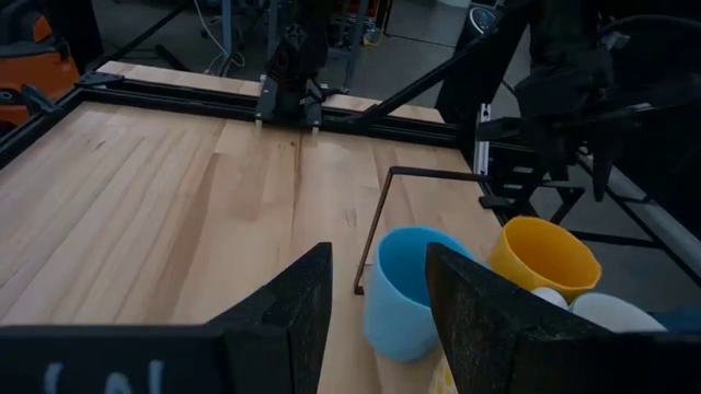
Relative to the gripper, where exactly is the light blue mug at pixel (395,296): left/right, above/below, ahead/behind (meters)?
Move 0.023 metres right, 0.109 metres down and 0.138 metres forward.
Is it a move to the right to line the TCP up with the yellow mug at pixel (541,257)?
Yep
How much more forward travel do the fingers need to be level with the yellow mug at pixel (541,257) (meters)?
Still 0.225 metres.
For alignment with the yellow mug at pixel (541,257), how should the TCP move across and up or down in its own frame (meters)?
In the gripper's own frame, pointing the fingers straight at the yellow mug at pixel (541,257) calls for a shift of 0.182 metres right and 0.123 metres down.
